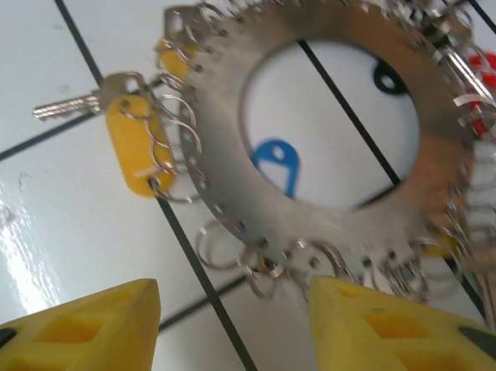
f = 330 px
Query: Trimming a strip off just one side edge, which side, right or left, would you crop to cut out the yellow key tag at pixel [130, 139] but keep the blue tag at pixel [276, 152]? Format: JSON
Result: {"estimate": "left"}
Query: If this image were rotated a full 360 degrees, on which side of the blue tag at pixel [276, 152] would the yellow key tag at pixel [130, 139] be, left or right? Format: JSON
Result: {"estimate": "left"}
